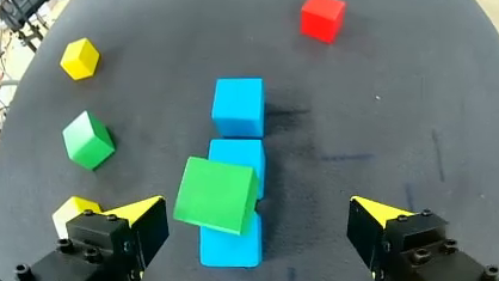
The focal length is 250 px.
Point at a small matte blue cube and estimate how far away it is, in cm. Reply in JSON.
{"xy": [239, 97], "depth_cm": 15.8}
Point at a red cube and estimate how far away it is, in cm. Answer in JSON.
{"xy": [321, 12], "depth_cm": 19.5}
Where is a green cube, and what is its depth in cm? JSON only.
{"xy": [217, 191], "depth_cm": 10.1}
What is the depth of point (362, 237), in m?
0.086
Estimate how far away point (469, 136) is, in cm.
16.0
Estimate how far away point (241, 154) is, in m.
0.140
